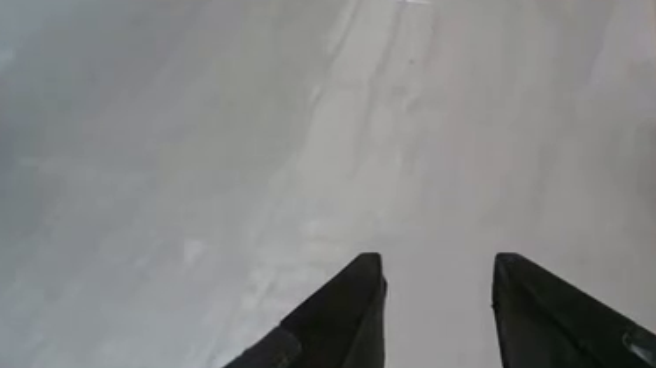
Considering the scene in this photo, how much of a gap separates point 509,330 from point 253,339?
0.179 metres

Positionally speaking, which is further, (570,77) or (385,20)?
(385,20)

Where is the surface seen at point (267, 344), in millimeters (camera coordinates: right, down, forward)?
(-7, 20, 72)

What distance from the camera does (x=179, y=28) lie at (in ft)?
1.279

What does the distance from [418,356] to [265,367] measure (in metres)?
0.191

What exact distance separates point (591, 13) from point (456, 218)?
210mm

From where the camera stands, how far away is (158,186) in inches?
12.17

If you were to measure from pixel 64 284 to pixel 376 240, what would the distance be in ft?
0.482

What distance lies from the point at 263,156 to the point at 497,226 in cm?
13.1

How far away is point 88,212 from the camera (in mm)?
301

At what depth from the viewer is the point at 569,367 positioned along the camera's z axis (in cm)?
6.8

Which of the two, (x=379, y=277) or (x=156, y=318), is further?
(x=156, y=318)

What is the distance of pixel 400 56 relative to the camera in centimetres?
36.5

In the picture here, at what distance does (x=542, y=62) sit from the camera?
0.357 m

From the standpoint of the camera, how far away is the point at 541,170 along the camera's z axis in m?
0.303

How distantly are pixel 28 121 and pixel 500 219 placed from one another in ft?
0.891

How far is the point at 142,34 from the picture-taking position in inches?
15.30

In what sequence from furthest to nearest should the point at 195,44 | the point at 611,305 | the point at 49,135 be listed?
the point at 195,44 > the point at 49,135 > the point at 611,305

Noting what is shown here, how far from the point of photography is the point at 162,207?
0.984ft

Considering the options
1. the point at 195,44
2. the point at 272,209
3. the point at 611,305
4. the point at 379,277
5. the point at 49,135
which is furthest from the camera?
the point at 195,44

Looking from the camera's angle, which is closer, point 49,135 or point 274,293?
point 274,293

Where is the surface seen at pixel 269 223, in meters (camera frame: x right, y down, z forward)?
(-0.029, 0.020, 0.292)

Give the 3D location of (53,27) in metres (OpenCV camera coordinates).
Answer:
(-0.182, -0.105, 0.398)
